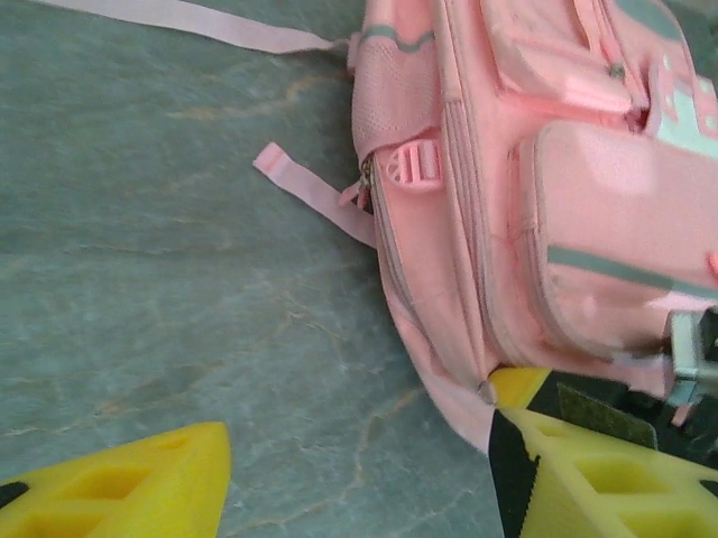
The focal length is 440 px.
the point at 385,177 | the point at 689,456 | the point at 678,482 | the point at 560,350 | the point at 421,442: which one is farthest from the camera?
the point at 421,442

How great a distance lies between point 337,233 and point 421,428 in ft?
0.526

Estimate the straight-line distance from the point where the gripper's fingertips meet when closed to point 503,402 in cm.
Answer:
16.2

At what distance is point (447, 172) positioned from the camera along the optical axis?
0.257m

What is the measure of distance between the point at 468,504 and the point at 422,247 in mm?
205

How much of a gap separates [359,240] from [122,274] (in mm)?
166

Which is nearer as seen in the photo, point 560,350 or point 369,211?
point 560,350

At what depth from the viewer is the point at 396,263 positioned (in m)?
0.277

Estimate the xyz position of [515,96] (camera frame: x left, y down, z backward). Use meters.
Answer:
(-0.101, -0.108, -0.274)

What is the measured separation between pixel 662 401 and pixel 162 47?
1.257ft

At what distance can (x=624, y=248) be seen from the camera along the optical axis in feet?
0.887

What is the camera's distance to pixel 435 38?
0.893ft

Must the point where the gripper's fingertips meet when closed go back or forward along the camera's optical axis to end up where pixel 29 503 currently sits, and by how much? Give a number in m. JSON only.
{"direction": "back", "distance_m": 0.033}

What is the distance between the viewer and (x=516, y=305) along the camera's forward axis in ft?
0.818

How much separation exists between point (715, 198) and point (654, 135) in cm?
7.0

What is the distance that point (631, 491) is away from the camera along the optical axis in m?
0.069

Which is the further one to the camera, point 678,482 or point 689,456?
point 689,456

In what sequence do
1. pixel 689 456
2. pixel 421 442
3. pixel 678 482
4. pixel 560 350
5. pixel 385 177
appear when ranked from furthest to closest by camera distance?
pixel 421 442 → pixel 385 177 → pixel 560 350 → pixel 689 456 → pixel 678 482

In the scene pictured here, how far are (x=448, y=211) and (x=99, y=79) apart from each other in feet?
0.831

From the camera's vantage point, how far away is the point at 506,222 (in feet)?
0.837

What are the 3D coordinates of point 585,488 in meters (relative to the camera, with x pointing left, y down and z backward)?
(-0.032, 0.030, -0.061)

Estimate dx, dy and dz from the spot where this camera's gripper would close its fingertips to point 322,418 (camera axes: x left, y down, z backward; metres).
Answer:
(0.023, 0.068, -0.210)

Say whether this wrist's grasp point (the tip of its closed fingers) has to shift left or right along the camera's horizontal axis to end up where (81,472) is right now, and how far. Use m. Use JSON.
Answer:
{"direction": "left", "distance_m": 0.045}

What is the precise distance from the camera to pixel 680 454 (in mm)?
169

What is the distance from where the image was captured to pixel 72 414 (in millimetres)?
250

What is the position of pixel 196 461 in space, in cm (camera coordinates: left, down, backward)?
(2.8, 3.4, -7.7)
